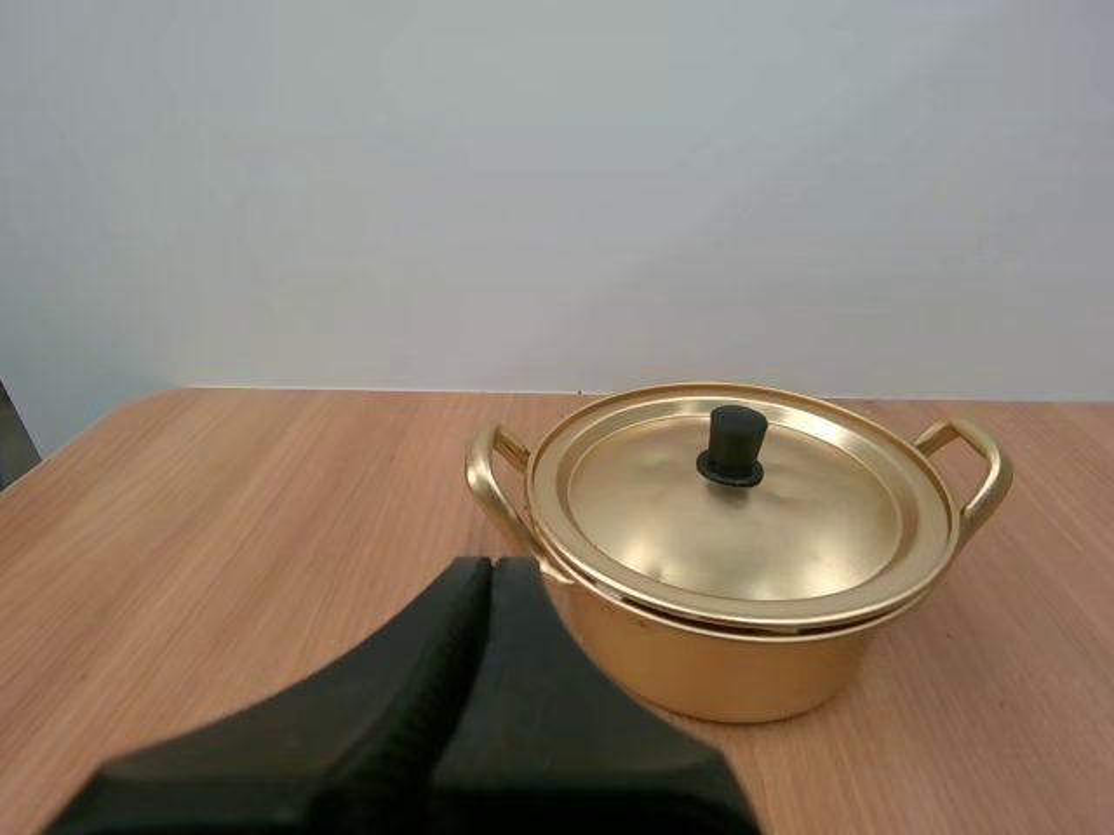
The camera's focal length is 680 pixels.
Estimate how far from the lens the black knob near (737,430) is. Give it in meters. approximately 0.262 m
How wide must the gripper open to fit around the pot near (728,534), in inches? approximately 6.0 in
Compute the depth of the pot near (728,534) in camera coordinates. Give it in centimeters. approximately 24.4 cm
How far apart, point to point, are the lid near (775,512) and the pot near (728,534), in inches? approximately 0.9 in
